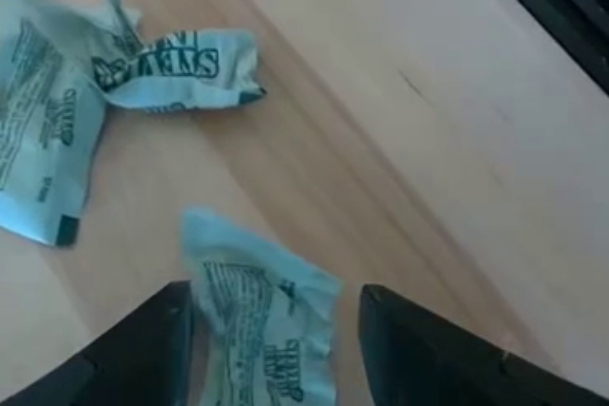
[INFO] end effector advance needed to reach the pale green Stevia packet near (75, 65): 2.7 cm
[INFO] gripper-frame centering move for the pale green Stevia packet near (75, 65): left: 4.4 cm, then up: 4.6 cm
